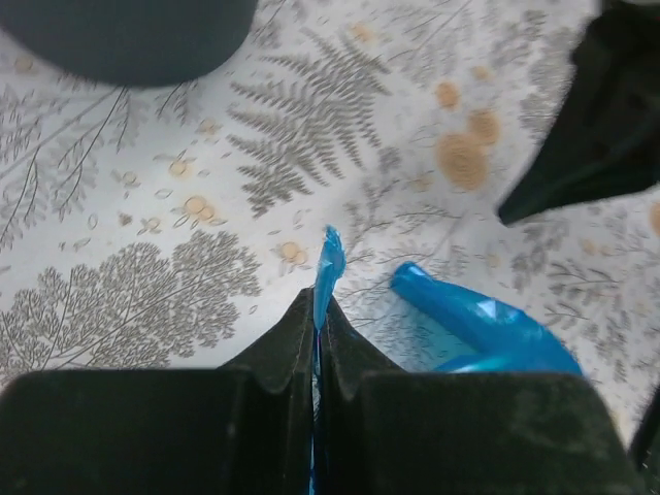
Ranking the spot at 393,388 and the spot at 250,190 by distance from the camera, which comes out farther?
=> The spot at 250,190
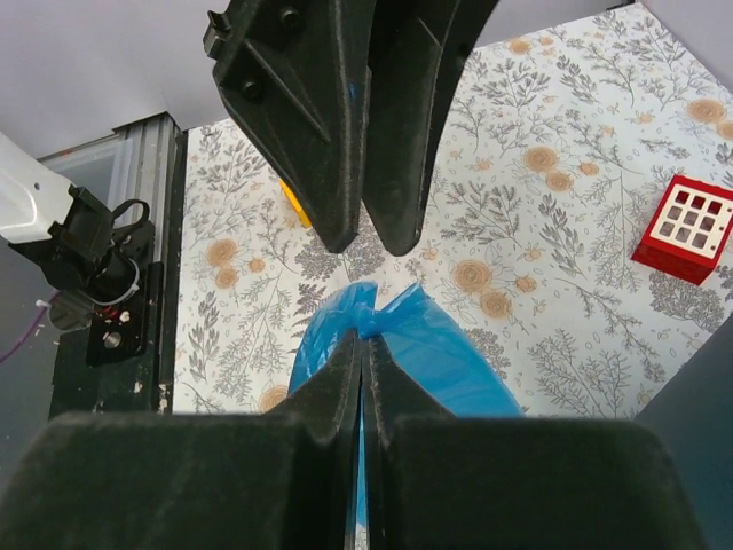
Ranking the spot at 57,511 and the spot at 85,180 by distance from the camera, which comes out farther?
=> The spot at 85,180
